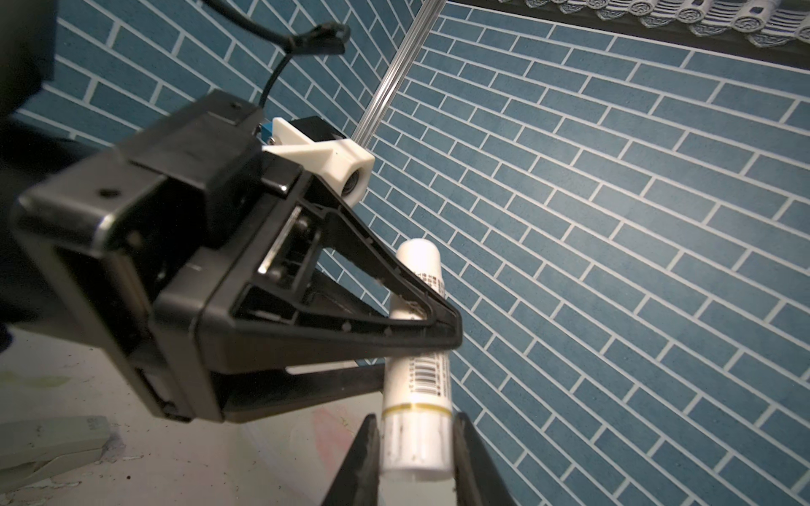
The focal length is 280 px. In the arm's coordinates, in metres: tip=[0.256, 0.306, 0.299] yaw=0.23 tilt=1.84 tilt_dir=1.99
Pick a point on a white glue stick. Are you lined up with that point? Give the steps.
White glue stick: pixel (417, 408)
Going straight down, the gripper lands at: (408, 428)
Gap right in the image: about -0.003 m
Gap up in the image: about -0.002 m
Image right, in the arm's axes = (cos(yaw), sin(yaw)) = (cos(0.23), sin(0.23)) = (0.974, 0.228)
Image up, in the arm's axes = (-sin(yaw), cos(yaw)) = (-0.228, 0.974)
Move = gap right * image right + gap up * image up = -0.003 * (0.974, 0.228) + (-0.002) * (-0.228, 0.974) = (-0.002, -0.003) m
Target = tip + move = (0.256, 0.306) + (-0.002, -0.003) = (0.254, 0.303) m
Distance to move = sqrt((-0.002)^2 + (-0.003)^2) = 0.004 m
Lined up (within 0.02 m)? 0.004 < 0.02, so yes
